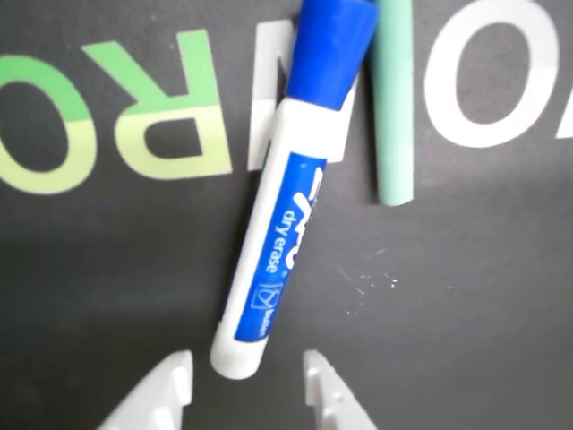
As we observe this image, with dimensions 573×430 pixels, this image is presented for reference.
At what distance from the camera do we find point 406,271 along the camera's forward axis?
0.370 feet

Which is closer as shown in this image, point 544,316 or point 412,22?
point 412,22

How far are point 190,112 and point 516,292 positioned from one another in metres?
0.132

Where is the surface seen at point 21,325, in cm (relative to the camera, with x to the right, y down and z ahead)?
(-10.1, 4.1, 11.8)

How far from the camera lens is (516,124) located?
9.3 centimetres

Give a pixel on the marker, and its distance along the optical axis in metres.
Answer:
(279, 240), 0.087 metres

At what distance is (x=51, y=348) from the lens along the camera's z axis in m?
0.123

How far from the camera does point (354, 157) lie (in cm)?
9.6

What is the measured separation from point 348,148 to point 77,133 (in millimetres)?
80

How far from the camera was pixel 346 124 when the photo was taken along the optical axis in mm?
92

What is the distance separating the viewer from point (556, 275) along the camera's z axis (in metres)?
0.115

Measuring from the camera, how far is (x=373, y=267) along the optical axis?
0.366 ft

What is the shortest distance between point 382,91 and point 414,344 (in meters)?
0.099

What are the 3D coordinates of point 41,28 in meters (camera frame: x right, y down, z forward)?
(-0.064, -0.051, 0.080)

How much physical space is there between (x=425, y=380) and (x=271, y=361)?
0.068 meters

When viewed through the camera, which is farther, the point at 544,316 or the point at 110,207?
the point at 544,316

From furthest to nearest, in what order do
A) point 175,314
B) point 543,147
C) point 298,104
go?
point 175,314
point 543,147
point 298,104

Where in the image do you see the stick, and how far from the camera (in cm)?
(394, 98), 8.1 cm

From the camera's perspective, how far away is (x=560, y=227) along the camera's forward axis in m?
0.107
